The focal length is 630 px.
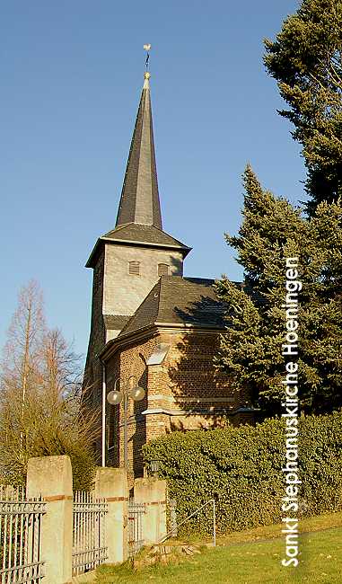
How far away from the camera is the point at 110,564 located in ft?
36.4

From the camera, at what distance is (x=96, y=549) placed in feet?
34.5

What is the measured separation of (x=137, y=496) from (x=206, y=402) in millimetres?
9189

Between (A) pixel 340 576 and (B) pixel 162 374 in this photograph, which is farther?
(B) pixel 162 374

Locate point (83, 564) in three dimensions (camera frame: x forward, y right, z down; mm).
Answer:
(9711, -1336, 4180)

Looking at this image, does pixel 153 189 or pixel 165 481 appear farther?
pixel 153 189

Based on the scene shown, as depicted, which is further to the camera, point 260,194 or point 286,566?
point 260,194

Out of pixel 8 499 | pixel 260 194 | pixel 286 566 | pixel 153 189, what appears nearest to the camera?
pixel 8 499

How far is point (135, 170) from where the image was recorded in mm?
36000

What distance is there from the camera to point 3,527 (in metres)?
7.54

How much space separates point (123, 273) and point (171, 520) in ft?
54.3

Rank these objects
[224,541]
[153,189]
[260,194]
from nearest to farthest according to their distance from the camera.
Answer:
[224,541] < [260,194] < [153,189]

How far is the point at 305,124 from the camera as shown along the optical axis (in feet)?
66.2

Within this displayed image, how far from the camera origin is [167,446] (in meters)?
20.0

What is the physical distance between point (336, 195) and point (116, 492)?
12151 millimetres

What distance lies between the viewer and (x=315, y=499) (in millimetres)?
15883

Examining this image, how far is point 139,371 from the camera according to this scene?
86.6 feet

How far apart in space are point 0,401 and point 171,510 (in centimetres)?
1479

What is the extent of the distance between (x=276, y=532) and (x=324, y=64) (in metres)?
14.3

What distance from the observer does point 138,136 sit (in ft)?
121

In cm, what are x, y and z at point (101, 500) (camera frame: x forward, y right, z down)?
(1131, -124, 373)

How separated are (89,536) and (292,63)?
1621 cm

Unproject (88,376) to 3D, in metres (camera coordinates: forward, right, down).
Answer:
(35.22, -4.60, 4.67)
